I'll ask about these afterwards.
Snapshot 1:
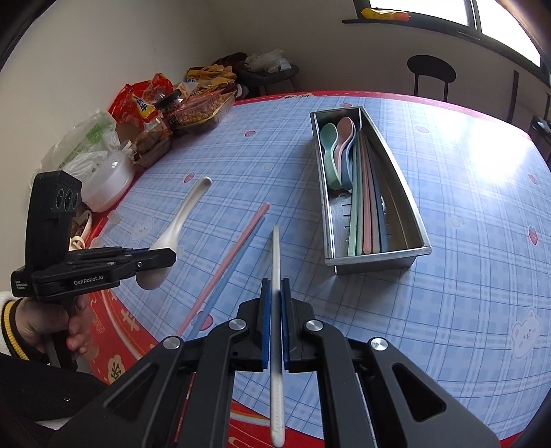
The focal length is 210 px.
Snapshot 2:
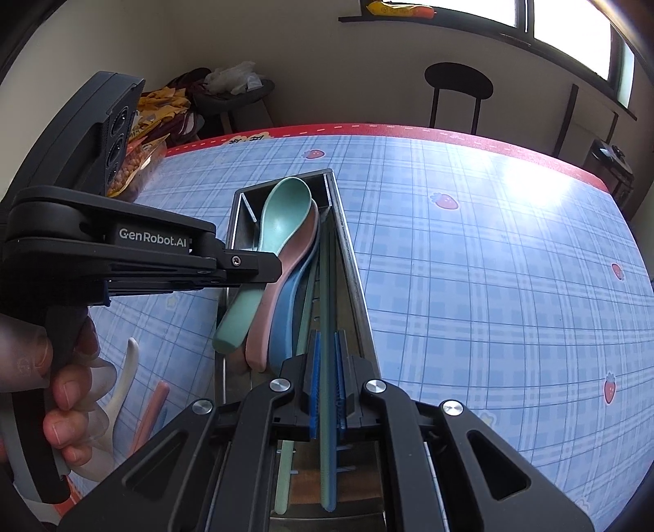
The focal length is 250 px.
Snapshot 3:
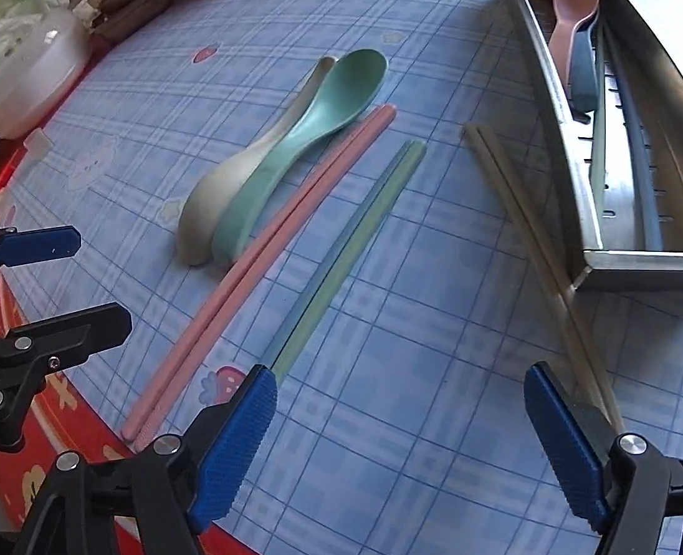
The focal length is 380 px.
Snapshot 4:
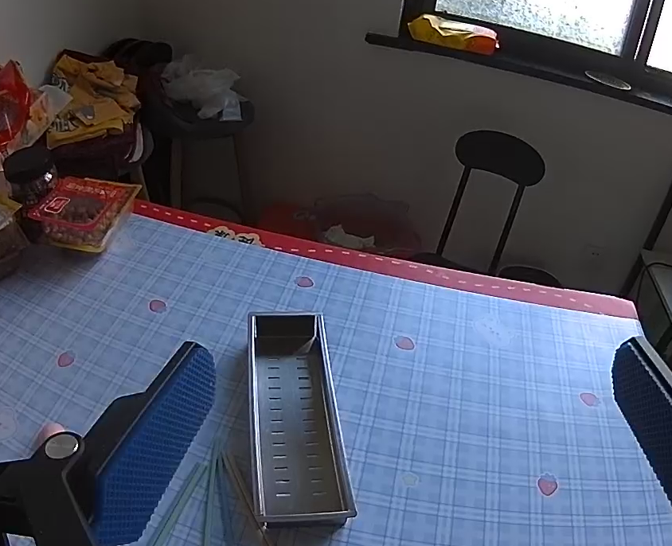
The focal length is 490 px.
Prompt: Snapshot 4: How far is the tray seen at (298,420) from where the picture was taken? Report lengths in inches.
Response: The tray seen at (298,420) sits about 22.1 inches away.

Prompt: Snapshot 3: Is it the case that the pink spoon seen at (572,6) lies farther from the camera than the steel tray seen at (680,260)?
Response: Yes.

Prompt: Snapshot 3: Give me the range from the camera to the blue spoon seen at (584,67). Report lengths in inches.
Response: It's about 6.4 inches away.

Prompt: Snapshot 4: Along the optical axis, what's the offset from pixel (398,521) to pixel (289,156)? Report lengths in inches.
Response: by 41.5 inches

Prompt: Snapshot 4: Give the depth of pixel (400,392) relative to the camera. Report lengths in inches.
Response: 23.8 inches from the camera.

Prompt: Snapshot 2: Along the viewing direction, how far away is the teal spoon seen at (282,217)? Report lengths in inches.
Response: Approximately 7.0 inches.

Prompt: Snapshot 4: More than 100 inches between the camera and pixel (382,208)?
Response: No.

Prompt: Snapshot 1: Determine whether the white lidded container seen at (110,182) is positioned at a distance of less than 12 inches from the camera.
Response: No.

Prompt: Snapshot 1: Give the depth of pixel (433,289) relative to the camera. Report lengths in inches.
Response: Around 6.3 inches.

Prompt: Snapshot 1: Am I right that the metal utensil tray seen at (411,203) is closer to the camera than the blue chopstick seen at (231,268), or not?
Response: Yes.

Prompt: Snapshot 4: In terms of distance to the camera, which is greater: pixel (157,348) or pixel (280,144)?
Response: Pixel (280,144), it's more distant.

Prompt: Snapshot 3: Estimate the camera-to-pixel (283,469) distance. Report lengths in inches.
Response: 5.7 inches or so.

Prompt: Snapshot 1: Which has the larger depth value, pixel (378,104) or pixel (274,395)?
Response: Pixel (378,104) is the farther one.

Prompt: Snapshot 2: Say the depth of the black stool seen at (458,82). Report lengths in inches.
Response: 22.9 inches from the camera.

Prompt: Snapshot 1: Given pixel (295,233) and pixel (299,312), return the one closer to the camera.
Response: The nearer one is pixel (299,312).

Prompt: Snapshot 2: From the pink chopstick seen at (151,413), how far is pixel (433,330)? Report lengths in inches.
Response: About 9.6 inches, straight-line.

